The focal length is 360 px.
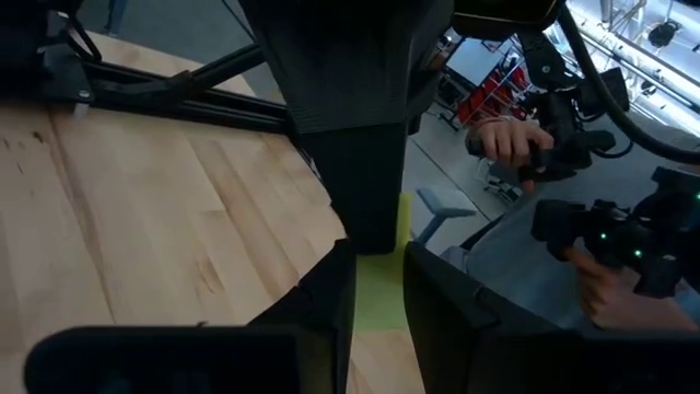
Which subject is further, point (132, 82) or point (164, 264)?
point (132, 82)

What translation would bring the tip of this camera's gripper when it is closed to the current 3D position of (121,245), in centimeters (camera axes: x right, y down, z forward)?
(-20.6, 2.0, 19.0)

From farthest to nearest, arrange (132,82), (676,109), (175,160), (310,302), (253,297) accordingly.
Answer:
(676,109)
(132,82)
(175,160)
(253,297)
(310,302)

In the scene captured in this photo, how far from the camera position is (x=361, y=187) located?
9.7 cm

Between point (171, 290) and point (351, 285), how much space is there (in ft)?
0.876

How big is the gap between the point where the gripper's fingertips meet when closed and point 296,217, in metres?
0.374

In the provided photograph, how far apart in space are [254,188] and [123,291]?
8.44 inches

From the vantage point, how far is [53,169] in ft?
1.022

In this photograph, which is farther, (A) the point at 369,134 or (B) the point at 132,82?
(B) the point at 132,82

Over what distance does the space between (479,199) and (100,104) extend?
3.229 m

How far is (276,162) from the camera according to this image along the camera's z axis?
54.4 centimetres

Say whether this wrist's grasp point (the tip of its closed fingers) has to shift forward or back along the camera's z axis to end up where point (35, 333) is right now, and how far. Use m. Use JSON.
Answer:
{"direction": "forward", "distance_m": 0.114}

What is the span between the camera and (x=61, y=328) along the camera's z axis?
234 millimetres

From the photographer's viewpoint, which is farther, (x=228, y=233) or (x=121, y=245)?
(x=228, y=233)

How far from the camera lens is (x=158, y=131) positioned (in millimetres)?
432

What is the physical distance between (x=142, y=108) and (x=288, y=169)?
0.682 ft

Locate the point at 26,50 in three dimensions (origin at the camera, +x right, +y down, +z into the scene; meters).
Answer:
(-0.305, -0.140, 0.329)

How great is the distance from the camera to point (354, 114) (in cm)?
8.9

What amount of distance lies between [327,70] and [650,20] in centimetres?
550.8

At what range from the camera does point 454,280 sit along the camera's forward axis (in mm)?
78

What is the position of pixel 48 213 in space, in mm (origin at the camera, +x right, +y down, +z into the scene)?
(-245, 11, 282)

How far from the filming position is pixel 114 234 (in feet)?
0.992

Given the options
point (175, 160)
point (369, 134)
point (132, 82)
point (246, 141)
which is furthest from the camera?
point (246, 141)

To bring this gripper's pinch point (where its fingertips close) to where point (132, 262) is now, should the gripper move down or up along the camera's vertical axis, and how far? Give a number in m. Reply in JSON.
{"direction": "down", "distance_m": 0.033}

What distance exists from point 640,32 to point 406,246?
545.2 centimetres

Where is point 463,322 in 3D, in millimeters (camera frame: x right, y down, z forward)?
(20, 22, 63)

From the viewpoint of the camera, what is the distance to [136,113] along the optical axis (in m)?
0.431
